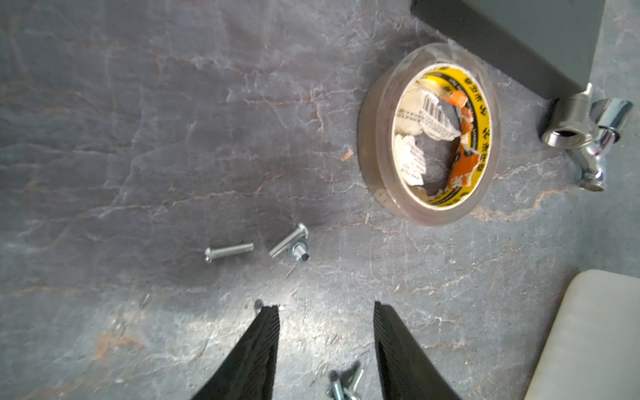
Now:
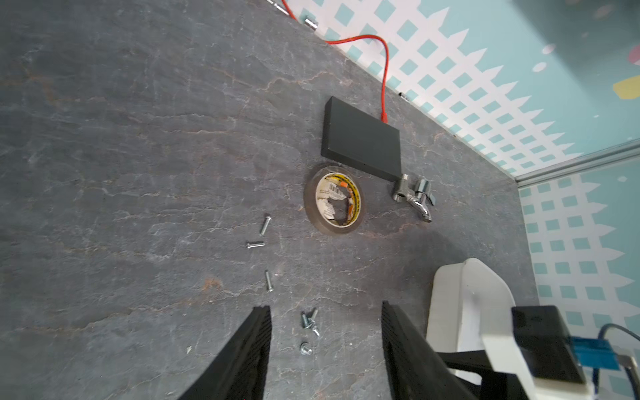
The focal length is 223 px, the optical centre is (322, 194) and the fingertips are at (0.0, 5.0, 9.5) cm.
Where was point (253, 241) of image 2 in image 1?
[223, 242]
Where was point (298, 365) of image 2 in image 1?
out of view
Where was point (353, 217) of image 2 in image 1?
[469, 185]
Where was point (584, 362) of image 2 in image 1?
out of view
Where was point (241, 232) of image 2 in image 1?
[191, 215]
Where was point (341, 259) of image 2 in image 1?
[421, 266]
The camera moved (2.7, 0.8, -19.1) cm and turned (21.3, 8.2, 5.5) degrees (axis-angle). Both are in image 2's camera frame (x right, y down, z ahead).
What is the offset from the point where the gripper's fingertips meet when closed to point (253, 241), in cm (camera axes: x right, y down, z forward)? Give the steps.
In image 1: (223, 242)
Lens distortion: small
Corrected for the turn = (223, 242) rotated by (-21.3, -8.2, -5.5) degrees = (169, 366)
Parallax in y = 366 − 241 = 125 px
Pixels from centre = 366 − 194 = 172 px
Depth = (focal length × move down − pixels from centre × move ahead) ÷ parallax = (223 × 0.8 − 172 × (-19.1)) ÷ 125 = (178.4 − (-3285.2)) ÷ 125 = 3463.6 ÷ 125 = 27.7 cm
Right of the camera ≈ -8.6 cm
Down from the camera ≈ 5.5 cm
Offset = (right, down, depth) − fingertips = (-8.6, 5.5, 27.7) − (0.0, 5.0, 9.5) = (-8.6, 0.5, 18.2) cm
Between the fingers? no
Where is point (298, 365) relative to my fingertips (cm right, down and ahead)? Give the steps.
In image 1: out of view, so can't triangulate
Depth by eye ≈ 26.5 cm
Right of the camera ≈ -2.8 cm
Down from the camera ≈ 19.0 cm
Offset = (right, down, depth) − fingertips = (-2.8, 19.0, 26.5) − (0.0, 5.0, 9.5) = (-2.8, 14.0, 17.0) cm
Between the fingers? no
